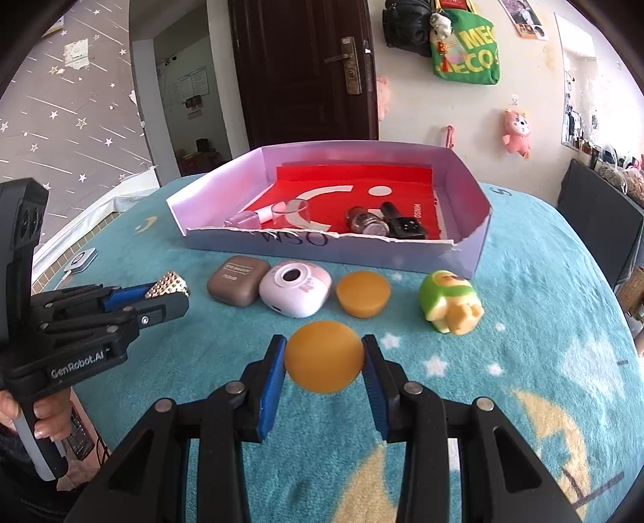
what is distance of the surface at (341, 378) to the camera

Roughly 0.10 meters.

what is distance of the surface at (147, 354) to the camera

Roughly 0.16 meters.

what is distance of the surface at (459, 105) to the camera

Roughly 0.83 meters.

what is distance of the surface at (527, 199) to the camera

Roughly 0.31 meters.

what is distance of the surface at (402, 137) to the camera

Roughly 1.06 meters.

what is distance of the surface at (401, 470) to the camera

Roughly 0.09 meters.

